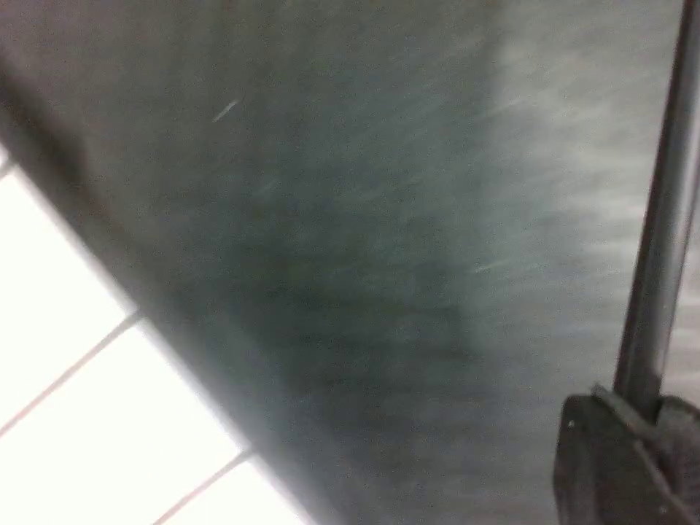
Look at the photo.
the spot at pixel (434, 409) z distance from camera - 184 mm
distance from the spot at pixel (348, 127) to the spot at pixel (371, 336) - 57 mm
the spot at pixel (308, 372) depth from viewpoint - 184 mm
the spot at pixel (542, 254) distance from viewpoint - 177 mm
camera depth of the spot at pixel (316, 427) - 186 mm
